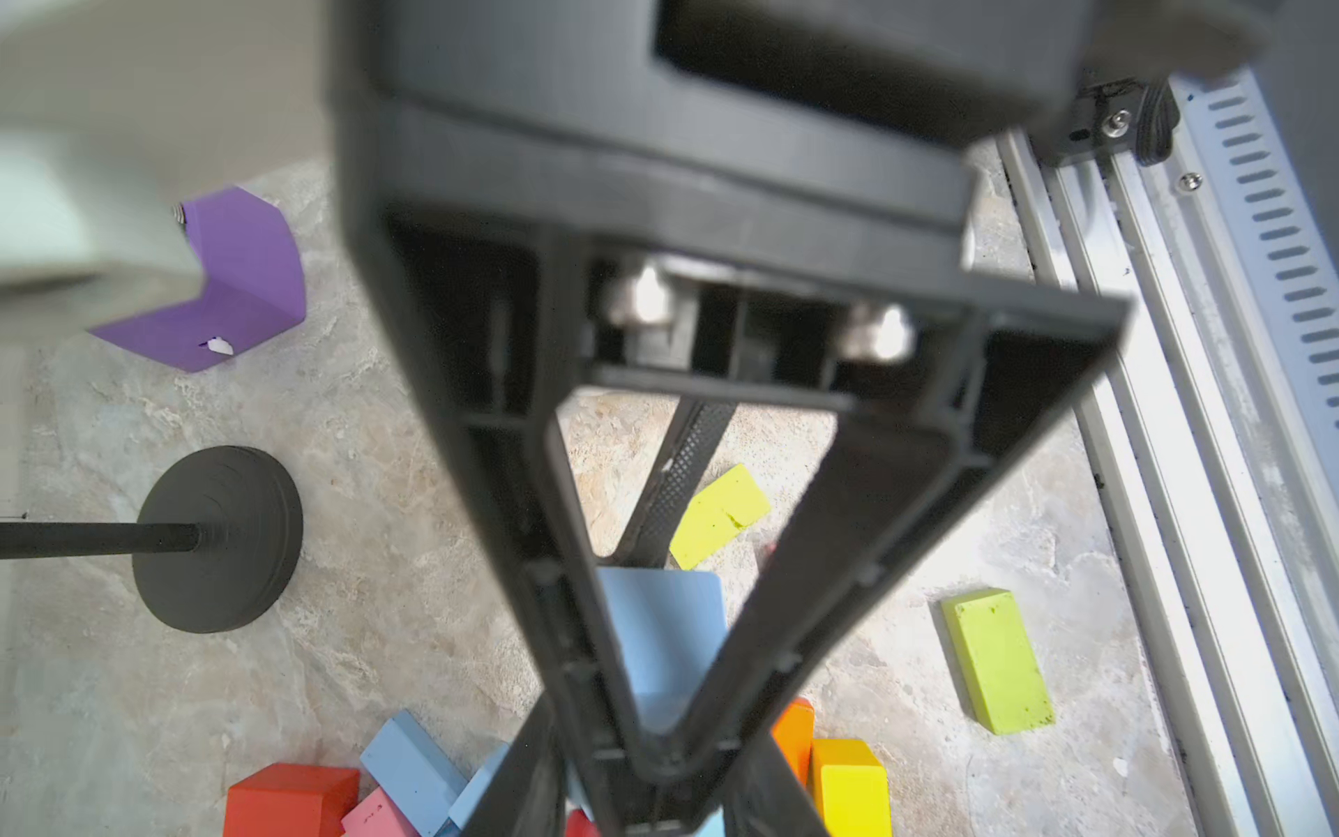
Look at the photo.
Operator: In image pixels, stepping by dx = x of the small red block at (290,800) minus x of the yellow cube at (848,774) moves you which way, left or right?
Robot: Left.
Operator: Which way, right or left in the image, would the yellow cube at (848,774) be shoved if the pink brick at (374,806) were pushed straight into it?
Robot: Right.
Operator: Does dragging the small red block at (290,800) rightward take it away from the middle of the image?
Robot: No.
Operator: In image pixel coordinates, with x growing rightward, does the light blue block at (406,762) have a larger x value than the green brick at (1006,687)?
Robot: No.
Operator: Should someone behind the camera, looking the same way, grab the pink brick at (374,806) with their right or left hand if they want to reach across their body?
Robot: Right.
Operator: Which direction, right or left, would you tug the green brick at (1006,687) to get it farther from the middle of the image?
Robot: Right.
